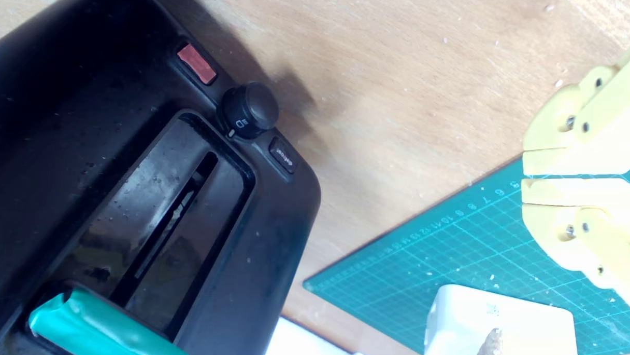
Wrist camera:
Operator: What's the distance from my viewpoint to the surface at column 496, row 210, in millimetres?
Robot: 350
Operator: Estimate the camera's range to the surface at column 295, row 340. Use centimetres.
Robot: 67
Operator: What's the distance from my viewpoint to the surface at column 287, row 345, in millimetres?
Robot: 661
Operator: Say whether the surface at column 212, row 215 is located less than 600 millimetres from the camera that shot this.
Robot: Yes.
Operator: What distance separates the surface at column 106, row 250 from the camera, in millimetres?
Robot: 190
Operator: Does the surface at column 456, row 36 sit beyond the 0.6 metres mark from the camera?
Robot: No.
